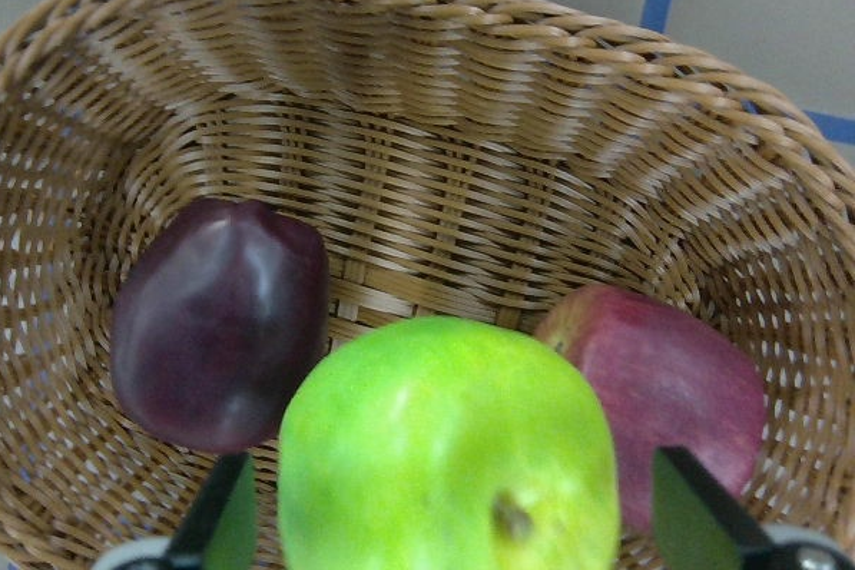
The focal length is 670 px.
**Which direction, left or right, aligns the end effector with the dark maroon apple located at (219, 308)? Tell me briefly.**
Easy: left.

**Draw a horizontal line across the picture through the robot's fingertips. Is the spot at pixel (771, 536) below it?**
Yes.

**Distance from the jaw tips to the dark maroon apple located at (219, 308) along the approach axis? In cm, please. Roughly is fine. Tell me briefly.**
Something like 6 cm.

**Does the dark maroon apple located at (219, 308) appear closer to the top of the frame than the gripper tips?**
Yes.

